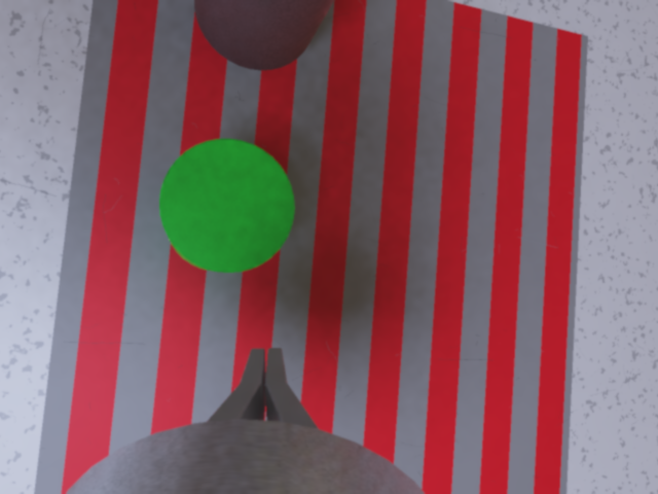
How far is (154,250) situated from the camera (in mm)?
247

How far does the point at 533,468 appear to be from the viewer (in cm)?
31.8

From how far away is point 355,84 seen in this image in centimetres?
28.9

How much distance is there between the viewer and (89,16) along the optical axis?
24.2 centimetres

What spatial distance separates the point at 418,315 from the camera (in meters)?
0.296

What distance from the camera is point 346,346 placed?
0.280 m

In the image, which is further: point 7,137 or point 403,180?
point 403,180

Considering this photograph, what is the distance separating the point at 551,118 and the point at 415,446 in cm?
24.3

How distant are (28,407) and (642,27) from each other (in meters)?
0.487

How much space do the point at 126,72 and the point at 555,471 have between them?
37.5 centimetres

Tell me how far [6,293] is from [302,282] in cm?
15.9

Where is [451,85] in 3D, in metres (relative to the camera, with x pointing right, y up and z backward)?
(0.081, 0.107, -0.311)

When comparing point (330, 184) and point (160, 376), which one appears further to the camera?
point (330, 184)

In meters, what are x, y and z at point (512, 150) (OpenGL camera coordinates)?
(0.125, 0.066, -0.324)

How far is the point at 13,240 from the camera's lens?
0.225m

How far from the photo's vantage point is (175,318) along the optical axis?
249 mm
